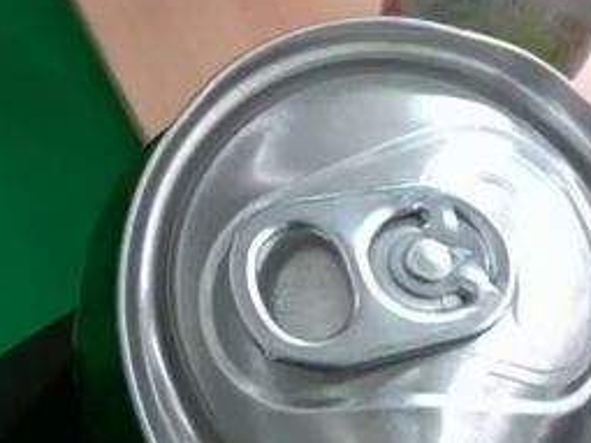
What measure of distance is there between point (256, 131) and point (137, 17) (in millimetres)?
221

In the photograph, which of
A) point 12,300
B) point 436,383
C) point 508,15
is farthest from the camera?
point 12,300

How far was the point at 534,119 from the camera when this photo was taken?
3.24 inches

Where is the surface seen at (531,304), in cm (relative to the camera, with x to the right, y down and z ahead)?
(2.3, 0.8, 7.5)

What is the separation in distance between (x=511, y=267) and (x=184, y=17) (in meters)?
0.234

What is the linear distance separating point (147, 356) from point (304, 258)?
1.8 cm

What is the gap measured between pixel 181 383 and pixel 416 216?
28 mm

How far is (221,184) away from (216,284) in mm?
11

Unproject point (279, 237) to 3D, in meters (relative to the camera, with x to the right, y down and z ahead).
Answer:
(-0.002, 0.002, 0.074)

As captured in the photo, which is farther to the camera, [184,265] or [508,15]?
[508,15]

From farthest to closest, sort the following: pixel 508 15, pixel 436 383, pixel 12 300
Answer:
1. pixel 12 300
2. pixel 508 15
3. pixel 436 383

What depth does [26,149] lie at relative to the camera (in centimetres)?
29.7

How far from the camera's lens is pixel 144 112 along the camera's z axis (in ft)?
0.858

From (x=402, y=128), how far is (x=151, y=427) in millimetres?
39

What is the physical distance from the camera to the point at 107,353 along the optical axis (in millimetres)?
72

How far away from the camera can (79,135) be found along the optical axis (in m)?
0.303

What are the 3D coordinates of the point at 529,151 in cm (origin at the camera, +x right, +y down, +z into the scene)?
(2.5, -0.8, 8.1)

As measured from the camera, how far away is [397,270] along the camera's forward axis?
0.240 feet

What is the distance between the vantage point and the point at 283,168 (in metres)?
0.078

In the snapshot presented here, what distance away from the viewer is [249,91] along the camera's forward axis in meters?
0.079

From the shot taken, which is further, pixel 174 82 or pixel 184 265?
pixel 174 82

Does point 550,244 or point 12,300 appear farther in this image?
point 12,300

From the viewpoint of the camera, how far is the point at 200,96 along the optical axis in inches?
3.06
